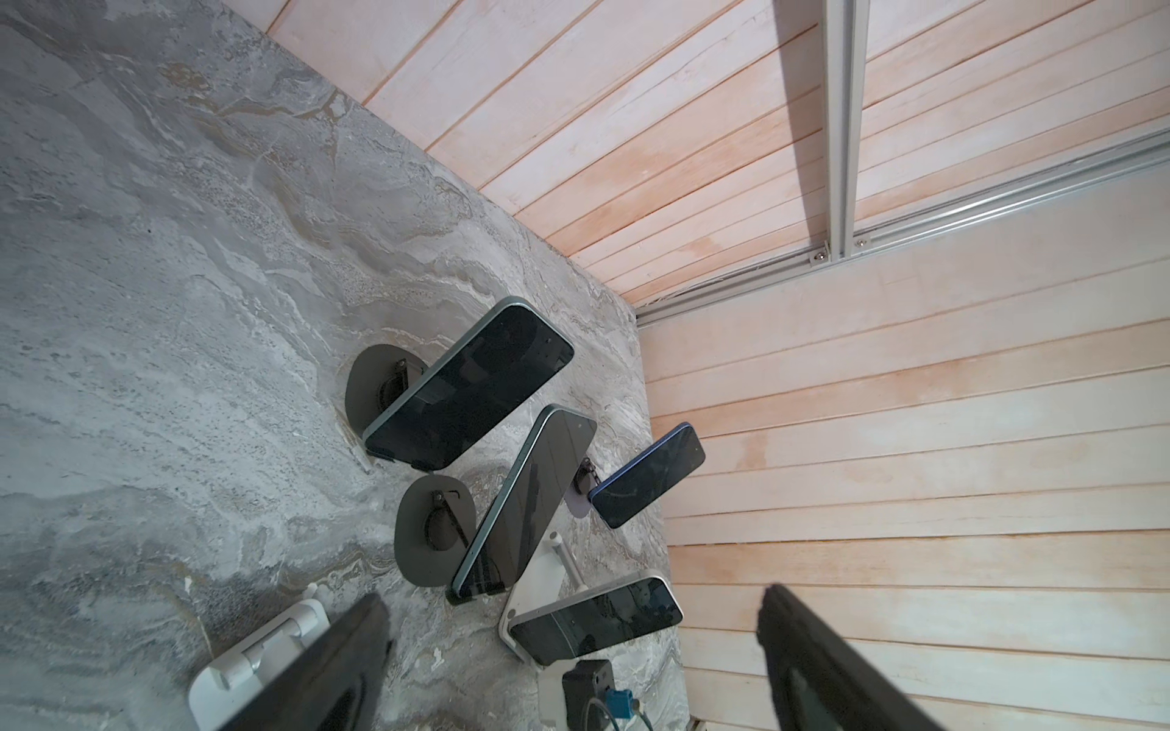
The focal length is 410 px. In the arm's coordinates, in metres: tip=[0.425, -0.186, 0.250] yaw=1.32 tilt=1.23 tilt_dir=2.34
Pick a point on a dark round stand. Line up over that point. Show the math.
Dark round stand: at (384, 371)
Going straight down, the gripper lands at: (185, 609)
Offset right in the picture ≈ 0.073 m
Offset up in the picture ≈ 0.157 m
Picture right, in the arm's axes = (cos(yaw), sin(yaw)) = (cos(1.32), sin(1.32)) = (0.248, 0.969)
Picture up, in the arm's axes = (-sin(yaw), cos(yaw)) = (-0.969, 0.248)
Move = offset right * picture right + offset up * picture up = 0.073 * (0.248, 0.969) + 0.157 * (-0.969, 0.248) = (-0.134, 0.110) m
Goal = tip + move = (0.425, -0.186) + (-0.134, 0.110) = (0.291, -0.076) m
Distance to move = sqrt((-0.134)^2 + 0.110^2) = 0.173 m
Lined up to begin with (within 0.02 m)? 0.173 >= 0.02, so no
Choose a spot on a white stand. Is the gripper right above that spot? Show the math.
White stand: at (225, 686)
Going straight down, the gripper lands at: (185, 609)
Offset right in the picture ≈ 0.022 m
Offset up in the picture ≈ -0.033 m
Picture right, in the arm's axes = (cos(yaw), sin(yaw)) = (cos(1.32), sin(1.32)) = (0.248, 0.969)
Picture up, in the arm's axes = (-sin(yaw), cos(yaw)) = (-0.969, 0.248)
Move = offset right * picture right + offset up * picture up = 0.022 * (0.248, 0.969) + (-0.033) * (-0.969, 0.248) = (0.037, 0.013) m
Goal = tip + move = (0.425, -0.186) + (0.037, 0.013) = (0.462, -0.173) m
Distance to move = sqrt(0.037^2 + 0.013^2) = 0.039 m
Lined up (within 0.02 m)? 0.039 >= 0.02, so no
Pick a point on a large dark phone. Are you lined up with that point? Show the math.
Large dark phone: at (514, 351)
Going straight down, the gripper lands at: (185, 609)
Offset right in the picture ≈ 0.082 m
Offset up in the picture ≈ 0.137 m
Picture right, in the arm's axes = (cos(yaw), sin(yaw)) = (cos(1.32), sin(1.32)) = (0.248, 0.969)
Picture up, in the arm's axes = (-sin(yaw), cos(yaw)) = (-0.969, 0.248)
Move = offset right * picture right + offset up * picture up = 0.082 * (0.248, 0.969) + 0.137 * (-0.969, 0.248) = (-0.112, 0.113) m
Goal = tip + move = (0.425, -0.186) + (-0.112, 0.113) = (0.313, -0.073) m
Distance to move = sqrt((-0.112)^2 + 0.113^2) = 0.159 m
Lined up (within 0.02 m)? 0.159 >= 0.02, so no
